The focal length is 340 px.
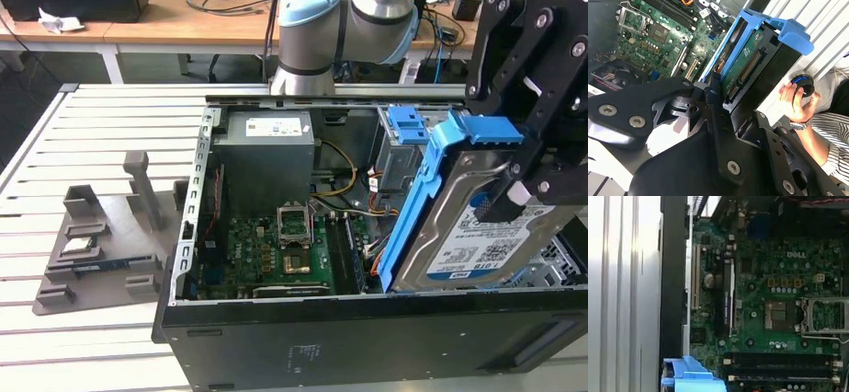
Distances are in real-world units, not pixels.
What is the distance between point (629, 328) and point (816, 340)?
0.254m

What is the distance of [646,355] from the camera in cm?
45.4

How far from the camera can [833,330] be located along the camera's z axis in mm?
466

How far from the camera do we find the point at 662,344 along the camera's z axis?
11.31 inches

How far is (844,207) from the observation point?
0.351m

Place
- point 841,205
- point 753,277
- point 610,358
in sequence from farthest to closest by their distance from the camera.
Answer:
1. point 753,277
2. point 610,358
3. point 841,205

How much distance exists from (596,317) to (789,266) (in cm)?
27.2

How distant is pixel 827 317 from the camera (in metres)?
0.487

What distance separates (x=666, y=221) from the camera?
30.0cm

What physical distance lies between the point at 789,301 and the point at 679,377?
1.199 feet

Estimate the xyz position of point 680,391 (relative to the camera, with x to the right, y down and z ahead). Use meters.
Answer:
(-0.013, 0.032, 0.111)

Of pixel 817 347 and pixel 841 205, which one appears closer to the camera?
pixel 841 205

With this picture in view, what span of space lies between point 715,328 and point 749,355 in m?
0.058

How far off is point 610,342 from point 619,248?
131 mm

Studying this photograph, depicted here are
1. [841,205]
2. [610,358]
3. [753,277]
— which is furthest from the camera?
[753,277]

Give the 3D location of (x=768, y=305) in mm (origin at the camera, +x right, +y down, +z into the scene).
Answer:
(66, 16, 473)

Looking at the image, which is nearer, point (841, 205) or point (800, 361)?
point (841, 205)

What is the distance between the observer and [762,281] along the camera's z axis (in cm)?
47.7

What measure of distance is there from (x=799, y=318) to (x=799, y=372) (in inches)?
2.86

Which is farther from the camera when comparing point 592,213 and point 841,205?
point 592,213

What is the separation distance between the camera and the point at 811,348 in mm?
479

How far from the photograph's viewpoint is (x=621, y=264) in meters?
0.462

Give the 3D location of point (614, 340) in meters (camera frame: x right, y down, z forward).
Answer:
(-0.140, 0.063, 0.447)
